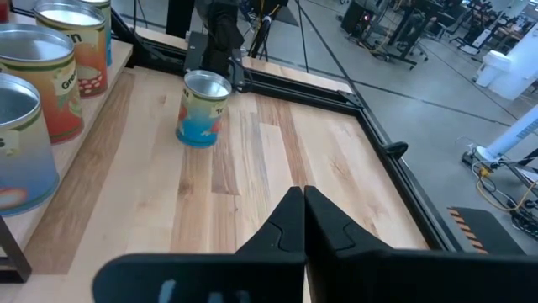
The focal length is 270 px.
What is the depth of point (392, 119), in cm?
286.1
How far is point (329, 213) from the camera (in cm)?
7.9
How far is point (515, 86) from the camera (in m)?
4.549
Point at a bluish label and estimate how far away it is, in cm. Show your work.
Pixel: (202, 109)
Edges: (179, 115), (220, 124)
Size in pixels = √((220 - 179)² + (124 - 115)²) = 42 px
Physical size ≈ 6.1 cm
Distance = focal length · physical size / size in pixels = 270 · 6.1 / 42 = 39.2 cm
